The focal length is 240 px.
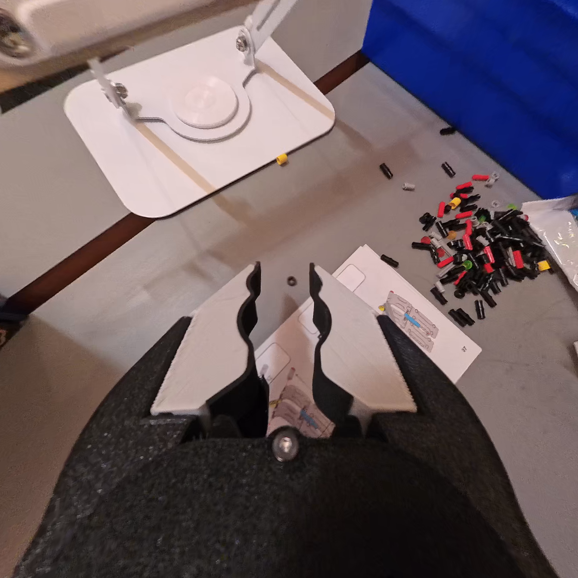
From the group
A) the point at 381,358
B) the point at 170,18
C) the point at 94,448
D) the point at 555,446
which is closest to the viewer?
the point at 94,448

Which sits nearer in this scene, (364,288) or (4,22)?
(4,22)

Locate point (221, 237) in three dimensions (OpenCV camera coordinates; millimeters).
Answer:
(-58, -44, 210)

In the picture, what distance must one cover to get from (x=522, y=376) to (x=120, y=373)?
1.036 ft

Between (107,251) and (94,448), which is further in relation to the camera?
(107,251)

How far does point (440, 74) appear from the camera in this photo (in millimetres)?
239

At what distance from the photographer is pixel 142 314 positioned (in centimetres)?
18.9

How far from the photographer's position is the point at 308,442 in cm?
5.2

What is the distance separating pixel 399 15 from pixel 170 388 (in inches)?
14.12

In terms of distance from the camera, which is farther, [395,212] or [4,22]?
[395,212]

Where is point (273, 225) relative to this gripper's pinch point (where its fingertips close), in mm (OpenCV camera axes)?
(-14, -42, 64)

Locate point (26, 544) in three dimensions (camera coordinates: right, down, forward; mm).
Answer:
(-160, 155, 148)

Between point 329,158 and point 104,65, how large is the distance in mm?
244

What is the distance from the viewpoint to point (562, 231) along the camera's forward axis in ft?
0.740

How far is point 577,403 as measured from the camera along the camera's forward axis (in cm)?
19.7

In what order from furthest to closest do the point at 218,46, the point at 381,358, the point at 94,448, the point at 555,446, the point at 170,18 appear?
the point at 218,46
the point at 555,446
the point at 170,18
the point at 381,358
the point at 94,448

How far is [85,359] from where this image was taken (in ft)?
0.580

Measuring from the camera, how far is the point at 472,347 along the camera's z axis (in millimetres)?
199

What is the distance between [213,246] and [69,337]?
0.409ft

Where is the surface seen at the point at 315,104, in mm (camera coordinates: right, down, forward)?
(27, -191, 252)

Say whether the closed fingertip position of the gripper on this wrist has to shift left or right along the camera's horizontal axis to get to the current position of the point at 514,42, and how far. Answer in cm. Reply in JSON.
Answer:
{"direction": "right", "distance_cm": 17.6}

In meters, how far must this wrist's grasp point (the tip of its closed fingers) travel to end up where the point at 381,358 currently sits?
0.089

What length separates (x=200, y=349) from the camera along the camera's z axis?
0.079m

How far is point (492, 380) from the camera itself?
0.197 metres

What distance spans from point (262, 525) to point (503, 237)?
0.933ft

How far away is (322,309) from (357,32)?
1.221 ft

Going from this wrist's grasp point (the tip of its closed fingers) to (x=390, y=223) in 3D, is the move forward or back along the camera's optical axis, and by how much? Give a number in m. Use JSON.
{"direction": "forward", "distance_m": 0.075}
